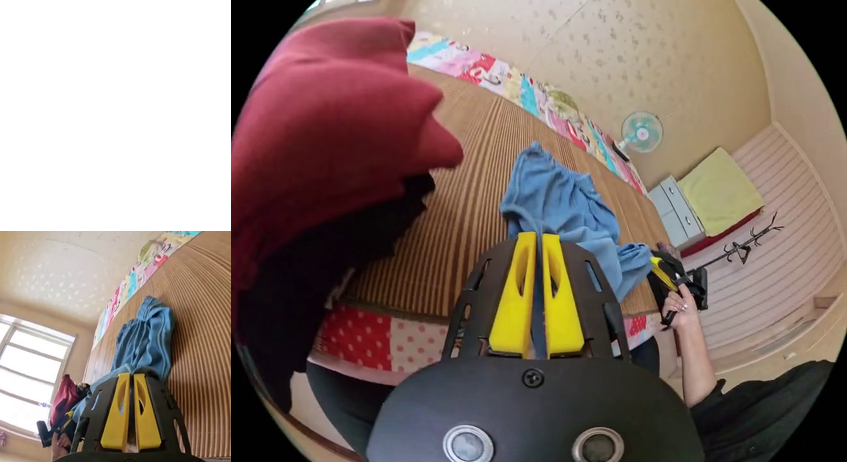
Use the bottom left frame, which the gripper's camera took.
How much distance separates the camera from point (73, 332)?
2.48 m

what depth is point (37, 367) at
2.06 m

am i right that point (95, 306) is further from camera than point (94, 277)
yes

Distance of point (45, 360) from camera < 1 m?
no

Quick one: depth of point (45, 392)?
1.89 m

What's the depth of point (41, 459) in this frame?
1.13 m

